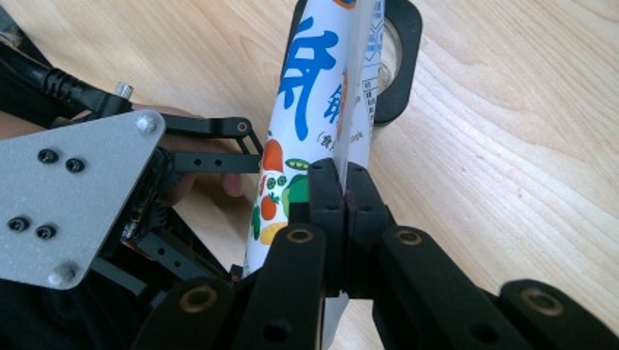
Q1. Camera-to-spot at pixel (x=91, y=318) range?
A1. Roughly 245 millimetres.

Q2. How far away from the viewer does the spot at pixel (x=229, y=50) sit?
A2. Roughly 269 millimetres.

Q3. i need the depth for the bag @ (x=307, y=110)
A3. Roughly 147 millimetres.

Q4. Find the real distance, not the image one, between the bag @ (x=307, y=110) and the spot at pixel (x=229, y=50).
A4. Roughly 158 millimetres.

